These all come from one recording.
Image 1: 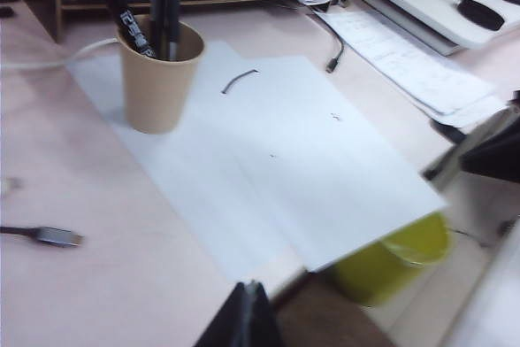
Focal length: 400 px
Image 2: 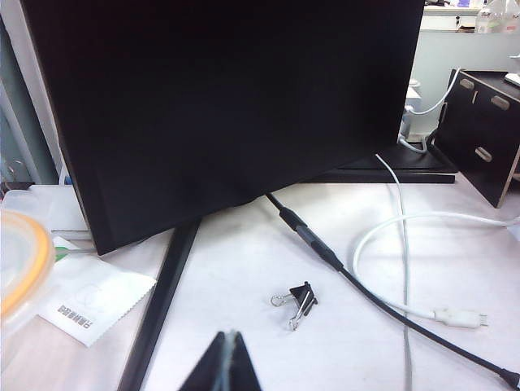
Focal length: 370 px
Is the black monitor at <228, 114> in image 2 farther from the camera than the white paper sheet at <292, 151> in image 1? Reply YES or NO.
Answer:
NO.
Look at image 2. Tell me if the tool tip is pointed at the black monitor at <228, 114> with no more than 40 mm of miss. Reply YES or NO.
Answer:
YES.
